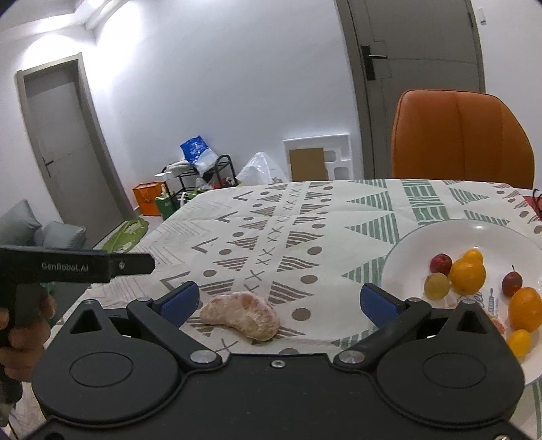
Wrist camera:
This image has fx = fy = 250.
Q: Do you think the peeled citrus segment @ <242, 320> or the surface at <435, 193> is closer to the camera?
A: It looks like the peeled citrus segment @ <242, 320> is nearer.
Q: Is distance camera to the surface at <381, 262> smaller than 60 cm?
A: yes
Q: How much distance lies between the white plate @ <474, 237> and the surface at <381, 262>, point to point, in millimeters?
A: Approximately 117 mm.
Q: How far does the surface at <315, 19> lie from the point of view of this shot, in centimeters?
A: About 117.7 cm.
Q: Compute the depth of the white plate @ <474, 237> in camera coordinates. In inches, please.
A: Roughly 8.8 in.
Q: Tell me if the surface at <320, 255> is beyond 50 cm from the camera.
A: no
